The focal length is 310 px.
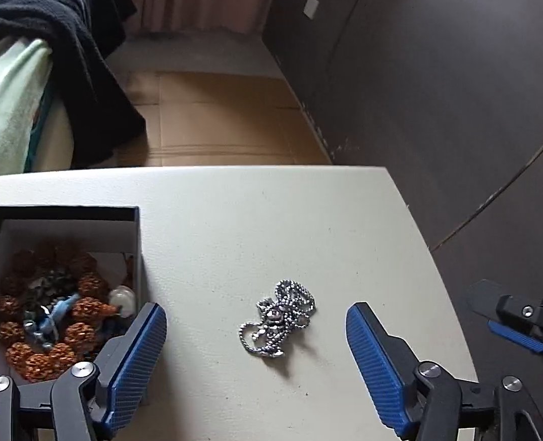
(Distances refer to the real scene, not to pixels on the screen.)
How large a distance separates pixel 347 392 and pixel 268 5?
1656 millimetres

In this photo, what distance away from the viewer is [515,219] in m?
0.469

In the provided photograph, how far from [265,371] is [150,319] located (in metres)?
0.131

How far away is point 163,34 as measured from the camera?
1.280 meters

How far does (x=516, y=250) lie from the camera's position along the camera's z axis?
46.8cm

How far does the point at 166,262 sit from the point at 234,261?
53 mm

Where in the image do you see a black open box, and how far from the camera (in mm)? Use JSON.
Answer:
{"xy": [60, 293], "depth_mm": 162}

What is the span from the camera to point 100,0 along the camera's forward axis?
657 mm

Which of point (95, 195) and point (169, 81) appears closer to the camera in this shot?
point (95, 195)

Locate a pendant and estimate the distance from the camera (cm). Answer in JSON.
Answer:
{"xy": [278, 324], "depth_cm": 21.5}

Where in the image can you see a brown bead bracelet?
(50, 328)

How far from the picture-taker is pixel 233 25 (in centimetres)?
134.5

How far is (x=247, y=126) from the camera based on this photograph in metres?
1.037

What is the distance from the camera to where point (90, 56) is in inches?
20.80

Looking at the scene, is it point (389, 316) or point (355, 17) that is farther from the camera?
point (355, 17)

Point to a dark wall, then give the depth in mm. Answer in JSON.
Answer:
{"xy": [479, 51], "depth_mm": 483}

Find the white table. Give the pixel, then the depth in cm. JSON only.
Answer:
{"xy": [252, 227], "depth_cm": 26.3}

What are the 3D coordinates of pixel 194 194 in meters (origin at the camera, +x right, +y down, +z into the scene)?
(-0.067, -0.023, 0.265)

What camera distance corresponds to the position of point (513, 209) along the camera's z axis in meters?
0.473

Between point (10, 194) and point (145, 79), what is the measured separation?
102.5 cm

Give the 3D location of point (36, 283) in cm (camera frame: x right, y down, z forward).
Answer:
(-15.4, 4.1, 15.9)

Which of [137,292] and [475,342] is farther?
[475,342]
